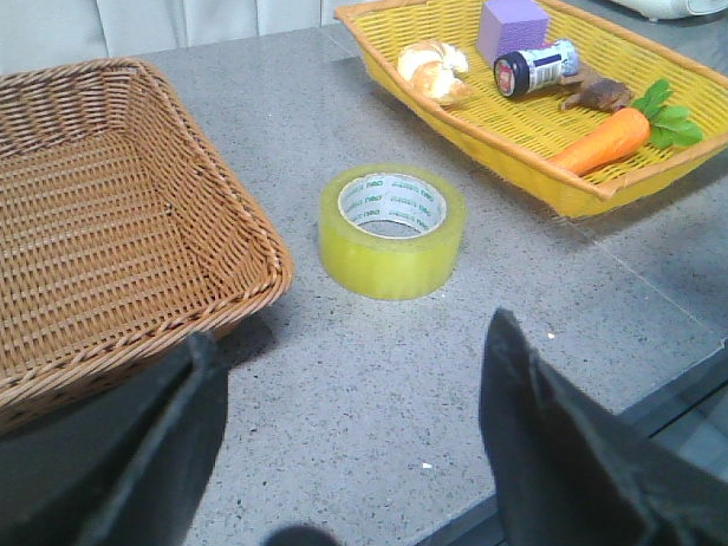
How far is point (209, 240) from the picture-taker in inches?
16.48

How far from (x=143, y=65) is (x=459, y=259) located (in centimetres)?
33.2

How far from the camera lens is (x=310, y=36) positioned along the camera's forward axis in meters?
0.768

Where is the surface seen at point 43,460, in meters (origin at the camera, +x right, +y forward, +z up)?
(-0.038, 0.070, -0.022)

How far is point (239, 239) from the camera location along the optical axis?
0.391 meters

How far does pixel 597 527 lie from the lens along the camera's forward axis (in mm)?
75

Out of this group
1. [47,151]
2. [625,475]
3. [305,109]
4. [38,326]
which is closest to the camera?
[625,475]

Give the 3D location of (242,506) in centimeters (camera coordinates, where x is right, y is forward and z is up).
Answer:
(-6.4, 31.5, -12.3)

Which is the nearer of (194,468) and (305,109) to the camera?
(194,468)

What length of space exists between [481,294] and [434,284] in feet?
0.124

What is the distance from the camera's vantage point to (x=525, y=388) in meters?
0.095

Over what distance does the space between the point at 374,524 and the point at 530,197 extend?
0.329m

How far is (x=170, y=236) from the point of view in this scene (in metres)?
0.444

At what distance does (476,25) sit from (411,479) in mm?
606

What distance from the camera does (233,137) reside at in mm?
576

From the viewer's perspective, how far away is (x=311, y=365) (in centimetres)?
38.3

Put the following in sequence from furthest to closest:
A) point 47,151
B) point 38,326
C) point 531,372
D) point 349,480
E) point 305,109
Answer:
point 305,109 → point 47,151 → point 38,326 → point 349,480 → point 531,372

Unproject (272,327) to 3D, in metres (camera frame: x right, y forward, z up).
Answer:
(-0.063, 0.403, -0.038)

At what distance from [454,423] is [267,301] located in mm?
135

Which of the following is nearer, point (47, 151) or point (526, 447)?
point (526, 447)

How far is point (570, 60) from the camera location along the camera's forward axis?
0.627 metres

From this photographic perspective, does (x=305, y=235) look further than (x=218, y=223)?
Yes

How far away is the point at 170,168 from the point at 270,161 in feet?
0.352
